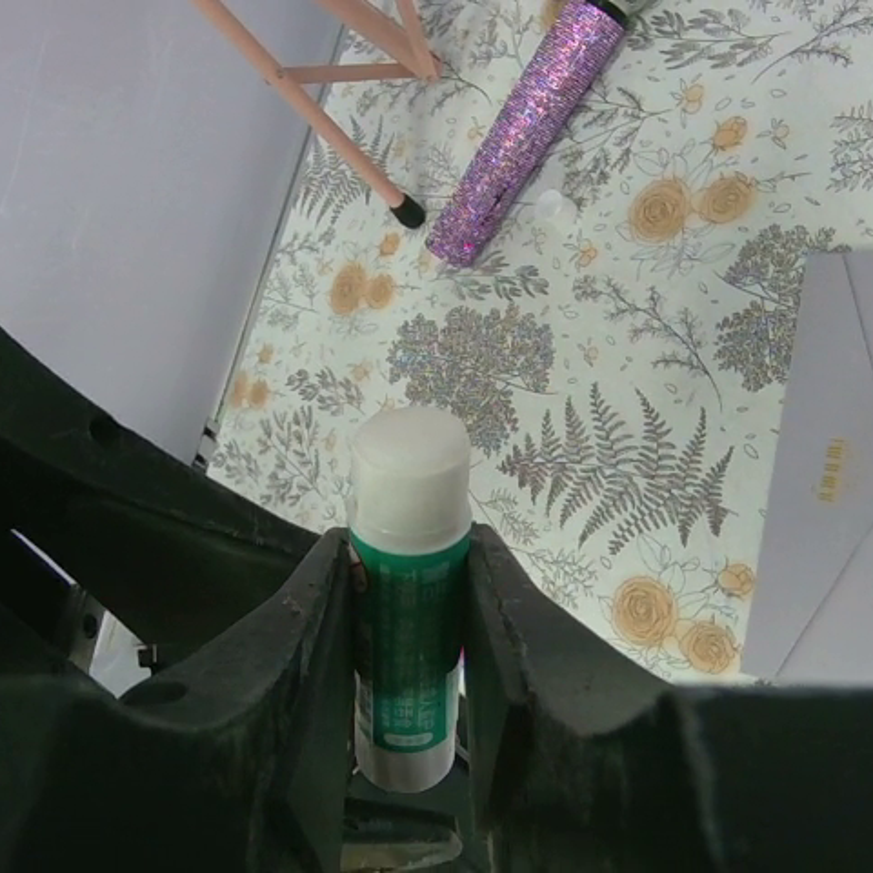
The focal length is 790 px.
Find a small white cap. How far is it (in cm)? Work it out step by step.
Pixel: (408, 504)
Edges: (410, 408), (410, 553)
Apparent span = 553 - 408 = 145 px
Physical span ~ 2.1 cm
Depth = focal length * physical span / apparent span = 790 * 2.1 / 145 = 11.4 cm
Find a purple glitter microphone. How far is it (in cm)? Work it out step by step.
Pixel: (584, 37)
Edges: (500, 114), (550, 147)
Apparent span = sqrt((550 - 500)**2 + (147 - 114)**2) = 60 px
Physical span ~ 3.9 cm
Depth = focal length * physical span / apparent span = 790 * 3.9 / 60 = 51.4 cm
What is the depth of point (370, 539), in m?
0.118
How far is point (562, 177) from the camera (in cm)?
52.4
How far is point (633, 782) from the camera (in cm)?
4.3
